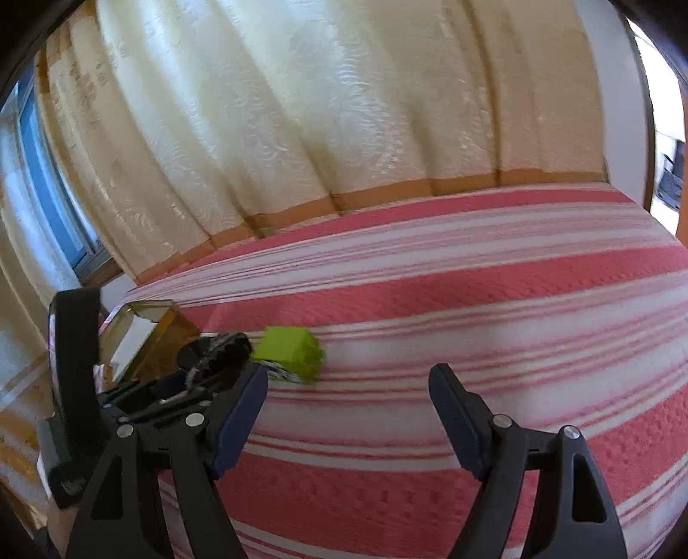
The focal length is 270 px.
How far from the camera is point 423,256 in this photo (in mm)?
264

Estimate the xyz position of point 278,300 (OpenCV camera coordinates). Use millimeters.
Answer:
(-76, 4, 284)

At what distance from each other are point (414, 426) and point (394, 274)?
152mm

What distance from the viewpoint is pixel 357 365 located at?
189mm

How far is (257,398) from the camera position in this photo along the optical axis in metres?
0.096

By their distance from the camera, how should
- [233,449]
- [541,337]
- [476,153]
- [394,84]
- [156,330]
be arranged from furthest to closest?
[476,153]
[394,84]
[156,330]
[541,337]
[233,449]

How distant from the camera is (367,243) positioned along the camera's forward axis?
1.040 feet

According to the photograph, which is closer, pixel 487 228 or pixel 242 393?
pixel 242 393

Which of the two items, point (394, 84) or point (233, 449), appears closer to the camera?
point (233, 449)

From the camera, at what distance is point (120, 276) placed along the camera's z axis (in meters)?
0.595

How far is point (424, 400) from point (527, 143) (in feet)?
1.262

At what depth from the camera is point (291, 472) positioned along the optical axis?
0.136 metres

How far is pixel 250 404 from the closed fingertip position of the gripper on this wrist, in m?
0.055

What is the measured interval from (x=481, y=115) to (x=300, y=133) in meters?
0.260

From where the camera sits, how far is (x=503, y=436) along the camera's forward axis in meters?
0.060

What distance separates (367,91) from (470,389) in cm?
34.6

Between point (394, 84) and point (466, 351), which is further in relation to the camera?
point (394, 84)

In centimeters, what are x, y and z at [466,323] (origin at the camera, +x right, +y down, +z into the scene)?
(9.0, 2.1, 18.4)

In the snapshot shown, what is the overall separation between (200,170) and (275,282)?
0.244 meters

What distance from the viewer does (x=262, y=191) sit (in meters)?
0.384

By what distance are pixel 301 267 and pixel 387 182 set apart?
18.2 centimetres

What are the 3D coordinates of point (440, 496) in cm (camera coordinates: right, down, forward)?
(4.9, 10.5, 10.3)

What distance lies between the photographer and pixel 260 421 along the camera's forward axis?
6.79 inches

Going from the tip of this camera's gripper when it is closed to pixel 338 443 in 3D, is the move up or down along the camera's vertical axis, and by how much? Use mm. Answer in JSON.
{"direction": "down", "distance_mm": 55}

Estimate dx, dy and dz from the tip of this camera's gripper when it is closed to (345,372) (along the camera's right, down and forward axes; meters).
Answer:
(-0.003, 0.019, 0.057)

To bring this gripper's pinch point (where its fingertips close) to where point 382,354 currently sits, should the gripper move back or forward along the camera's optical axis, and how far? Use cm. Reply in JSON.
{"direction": "forward", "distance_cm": 6.0}

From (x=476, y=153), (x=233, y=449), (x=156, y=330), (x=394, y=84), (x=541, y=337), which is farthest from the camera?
(x=476, y=153)
